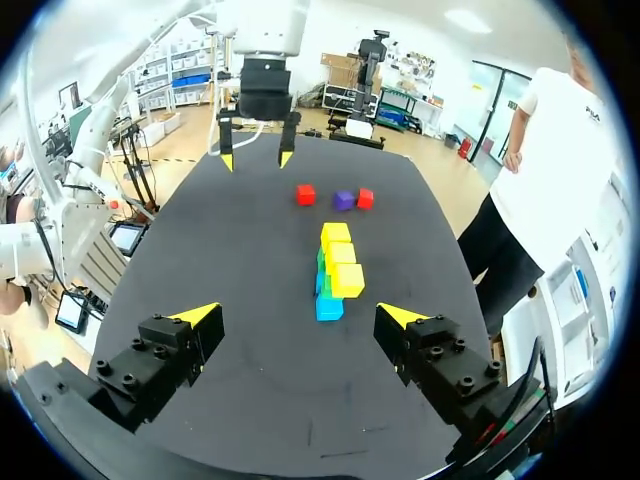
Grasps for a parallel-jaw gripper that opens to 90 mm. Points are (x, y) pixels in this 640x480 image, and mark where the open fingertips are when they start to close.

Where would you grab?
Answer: [[292, 198], [317, 197]]

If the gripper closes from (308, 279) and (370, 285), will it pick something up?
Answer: Yes

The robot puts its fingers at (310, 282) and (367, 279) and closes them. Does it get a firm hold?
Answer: Yes

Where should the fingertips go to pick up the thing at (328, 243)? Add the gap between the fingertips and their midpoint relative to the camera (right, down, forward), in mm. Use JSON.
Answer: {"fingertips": [[312, 269], [357, 261]], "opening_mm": 62, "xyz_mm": [38, 42, 268]}

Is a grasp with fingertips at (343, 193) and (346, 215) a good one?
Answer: Yes

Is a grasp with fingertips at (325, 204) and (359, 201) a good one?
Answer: No

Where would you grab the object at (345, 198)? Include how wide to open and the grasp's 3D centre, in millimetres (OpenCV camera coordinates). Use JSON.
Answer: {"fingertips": [[333, 204], [354, 205]], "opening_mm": 46, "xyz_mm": [78, -58, 434]}

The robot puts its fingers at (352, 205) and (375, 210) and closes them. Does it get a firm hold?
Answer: No

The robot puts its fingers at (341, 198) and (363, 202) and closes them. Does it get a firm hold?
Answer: No

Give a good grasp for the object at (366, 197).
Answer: [[352, 199], [374, 203]]

